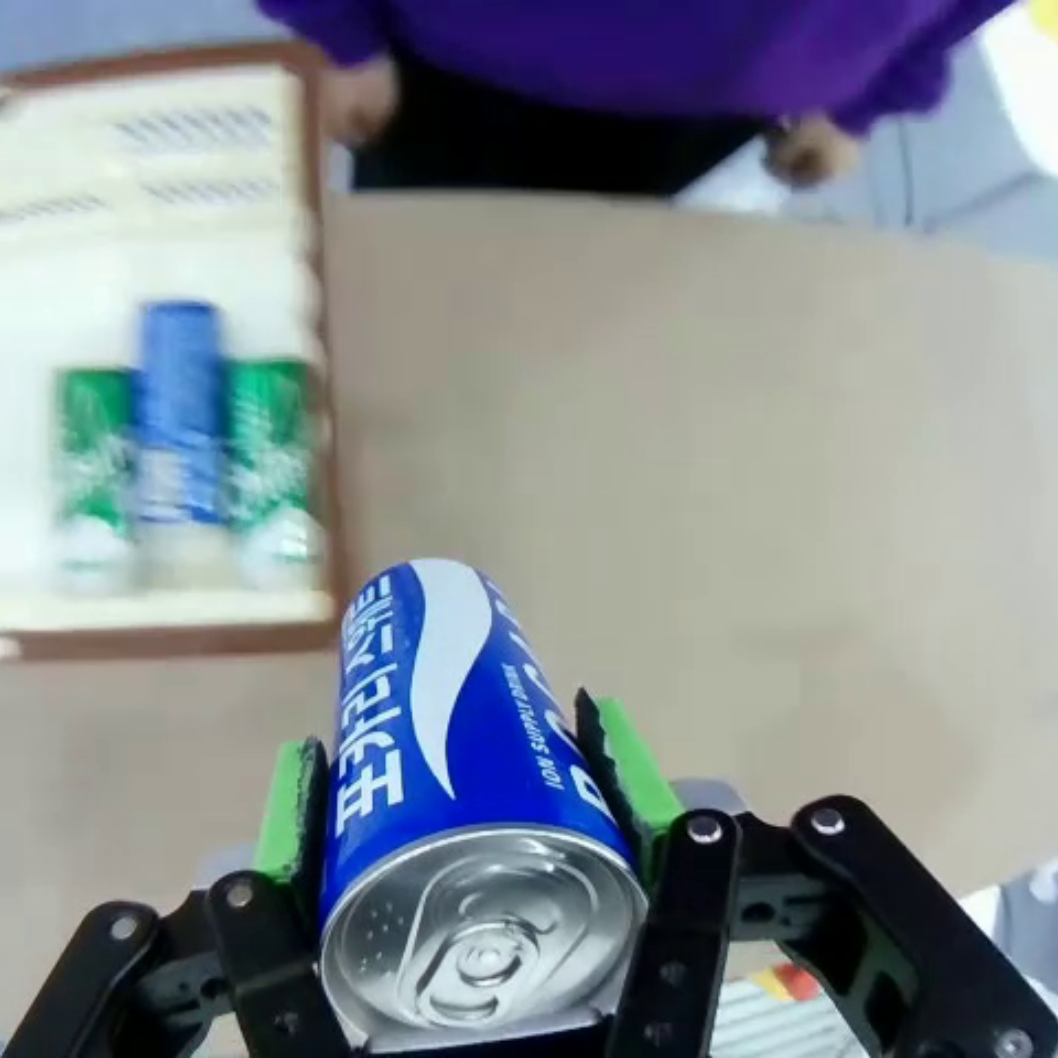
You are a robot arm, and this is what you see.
To be in the horizontal centre of the wrist-camera image, the green can located at <276, 530> would need to be nudged to the right.
The blue can located at <179, 375> reaches the green can located at <276, 530> after moving, by the camera's directions, 5.6 cm right, 8.8 cm down and 1.2 cm forward.
